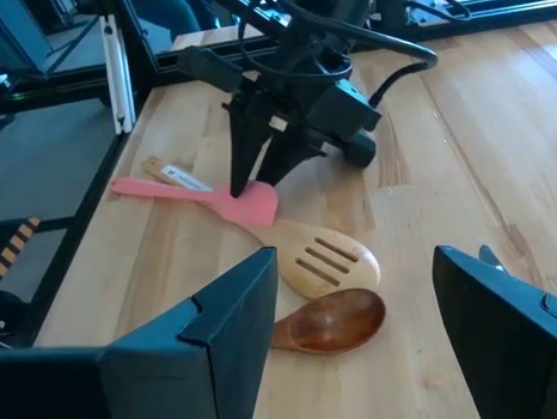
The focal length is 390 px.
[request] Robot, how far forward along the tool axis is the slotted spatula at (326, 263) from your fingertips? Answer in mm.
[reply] 169 mm
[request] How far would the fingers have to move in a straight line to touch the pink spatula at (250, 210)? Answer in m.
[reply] 0.258 m
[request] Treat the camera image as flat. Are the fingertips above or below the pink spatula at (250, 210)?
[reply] below
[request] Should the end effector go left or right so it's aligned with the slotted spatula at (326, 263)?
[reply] left
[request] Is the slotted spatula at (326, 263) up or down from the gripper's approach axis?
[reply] down
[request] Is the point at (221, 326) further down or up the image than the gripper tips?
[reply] down
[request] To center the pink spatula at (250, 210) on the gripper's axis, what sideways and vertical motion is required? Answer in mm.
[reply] left 81 mm; down 77 mm
